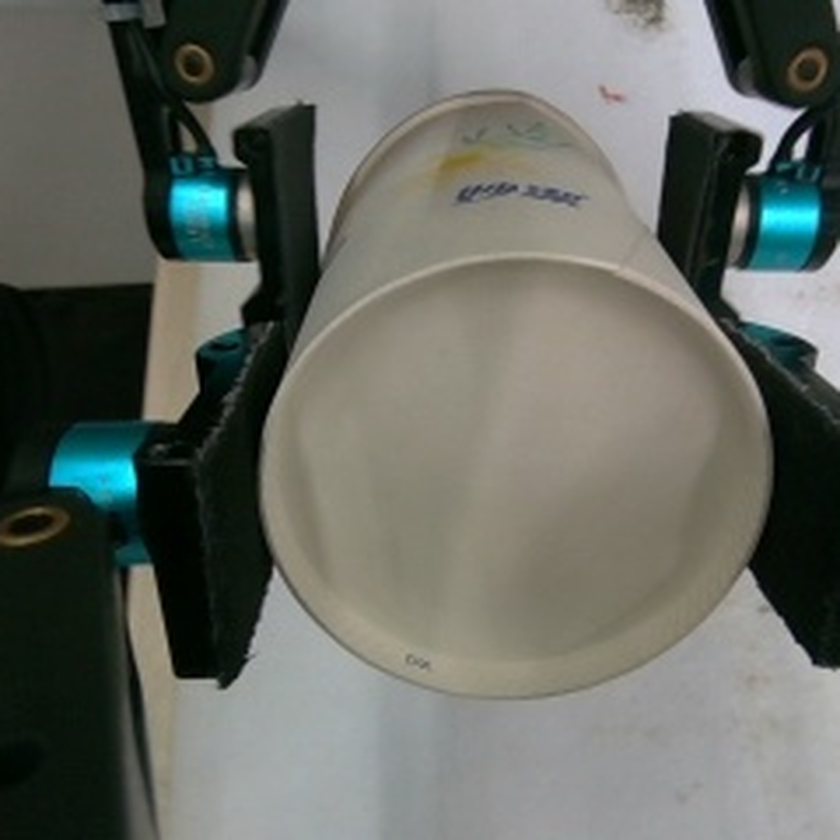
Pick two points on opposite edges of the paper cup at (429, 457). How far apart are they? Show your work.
Real size ≈ 5.2 cm
Endpoints: (276, 560), (683, 287)
Size in pixels = √((683 - 276)² + (560 - 287)²) = 490 px
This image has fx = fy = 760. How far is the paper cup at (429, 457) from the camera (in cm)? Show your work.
Distance from the camera = focal length · real size / size in pixels = 760 · 5.2 / 490 = 8.1 cm
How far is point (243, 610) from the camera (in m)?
0.084
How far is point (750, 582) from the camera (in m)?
0.204
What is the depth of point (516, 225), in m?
0.075
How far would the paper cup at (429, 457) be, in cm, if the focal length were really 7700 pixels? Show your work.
Distance from the camera = focal length · real size / size in pixels = 7700 · 5.2 / 490 = 81.7 cm
